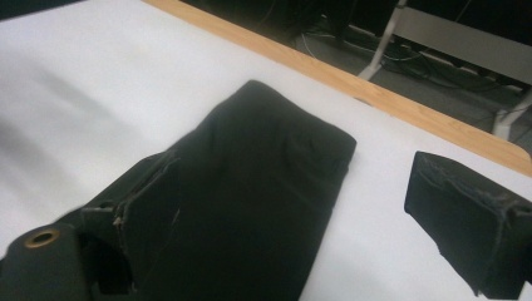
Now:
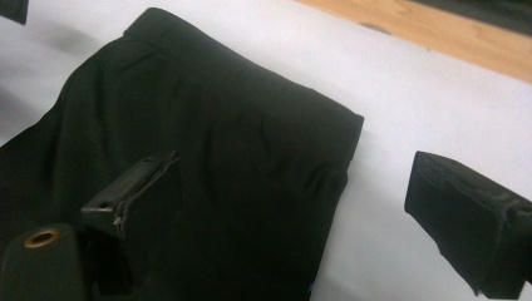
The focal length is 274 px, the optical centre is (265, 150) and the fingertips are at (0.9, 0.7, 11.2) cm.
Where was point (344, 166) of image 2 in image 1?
[348, 161]
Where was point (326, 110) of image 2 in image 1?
[340, 134]
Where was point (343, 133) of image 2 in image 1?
[346, 144]
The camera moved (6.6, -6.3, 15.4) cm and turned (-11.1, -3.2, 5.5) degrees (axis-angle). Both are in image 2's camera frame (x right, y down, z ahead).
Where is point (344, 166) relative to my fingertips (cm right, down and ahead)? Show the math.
Same point in image 1: (348, 161)
Lens distortion: small
With the camera's turn undone = (348, 161) rotated by (11.1, 3.2, -5.5) degrees = (364, 98)
Parallax in y = 98 - 166 = -68 px
Pixels from centre = 98 - 150 = -52 px
Depth = (focal length * move down - pixels from centre * move ahead) / parallax = (274 * (-6.3) - (-52) * 15.4) / (-68) = (-1726.2 - (-800.8)) / (-68) = -925.4 / (-68) = 13.6 cm
Right of the camera = (x - centre x) * depth / focal length = (344 - 265) * 13.6 / 274 = 3.9 cm
Down from the camera = (y - centre y) * depth / focal length = (166 - 150) * 13.6 / 274 = 0.8 cm
From the fingertips = (right, down, depth) - fingertips = (3.9, 0.8, 13.6) - (0.9, 0.7, 11.2) = (3.0, 0.1, 2.4) cm
Would closing now pinch that exact spot? no
